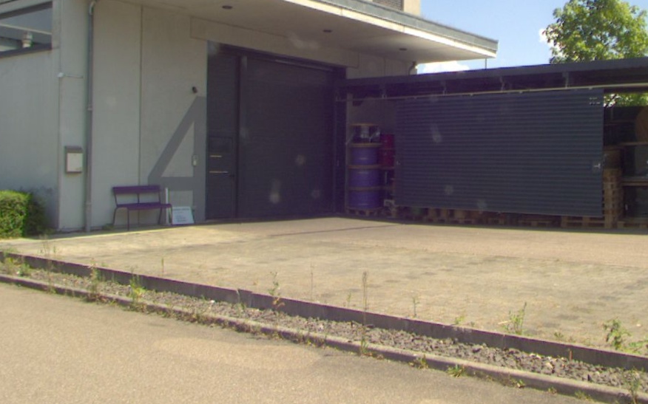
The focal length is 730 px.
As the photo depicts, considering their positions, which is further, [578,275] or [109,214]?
[109,214]

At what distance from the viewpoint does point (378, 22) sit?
17357mm

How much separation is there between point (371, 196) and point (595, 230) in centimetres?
672

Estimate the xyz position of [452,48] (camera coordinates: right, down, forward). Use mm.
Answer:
(3625, -4161, 20022)

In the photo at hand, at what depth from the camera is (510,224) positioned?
1753cm

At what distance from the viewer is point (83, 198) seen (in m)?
15.2

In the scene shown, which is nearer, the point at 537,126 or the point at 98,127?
the point at 98,127

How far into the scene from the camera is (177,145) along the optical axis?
16824 millimetres

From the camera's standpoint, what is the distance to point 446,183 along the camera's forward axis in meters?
18.2

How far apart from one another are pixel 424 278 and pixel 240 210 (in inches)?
400

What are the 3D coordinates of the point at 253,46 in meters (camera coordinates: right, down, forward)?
(-1.76, -3.80, 18.41)

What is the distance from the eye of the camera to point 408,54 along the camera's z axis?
70.0ft

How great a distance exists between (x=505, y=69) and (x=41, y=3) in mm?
10371

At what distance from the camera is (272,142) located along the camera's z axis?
19653 millimetres

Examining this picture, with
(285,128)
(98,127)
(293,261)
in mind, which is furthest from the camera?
(285,128)

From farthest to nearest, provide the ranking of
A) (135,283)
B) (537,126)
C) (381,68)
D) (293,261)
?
(381,68), (537,126), (293,261), (135,283)

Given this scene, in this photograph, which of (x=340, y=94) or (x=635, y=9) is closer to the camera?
(x=340, y=94)

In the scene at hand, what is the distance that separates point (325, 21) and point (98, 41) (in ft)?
16.6

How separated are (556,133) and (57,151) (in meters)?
10.7

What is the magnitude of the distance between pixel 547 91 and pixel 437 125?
9.99 feet

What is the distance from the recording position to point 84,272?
10095mm

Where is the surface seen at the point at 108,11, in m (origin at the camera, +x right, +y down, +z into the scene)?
(-4.49, -3.86, 15.39)

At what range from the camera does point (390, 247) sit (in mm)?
12406
